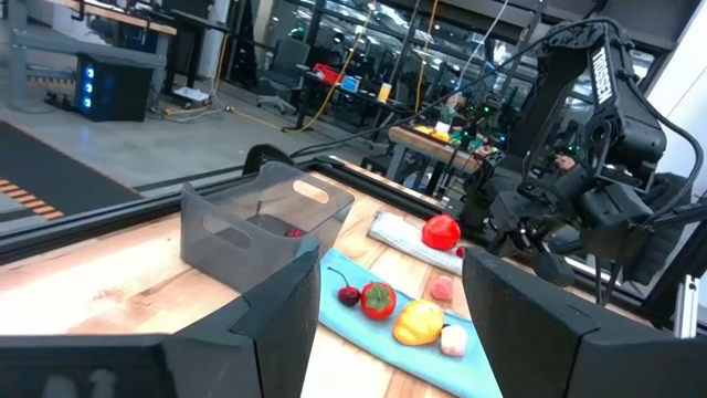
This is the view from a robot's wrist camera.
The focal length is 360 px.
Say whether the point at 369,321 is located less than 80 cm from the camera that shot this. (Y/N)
Y
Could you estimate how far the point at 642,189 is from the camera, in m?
0.430 m
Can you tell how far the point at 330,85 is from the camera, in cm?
413.1 cm
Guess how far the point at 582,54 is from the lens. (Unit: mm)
569 mm
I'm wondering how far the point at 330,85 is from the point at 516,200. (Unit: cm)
391.4 cm
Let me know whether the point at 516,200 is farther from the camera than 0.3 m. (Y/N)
Y
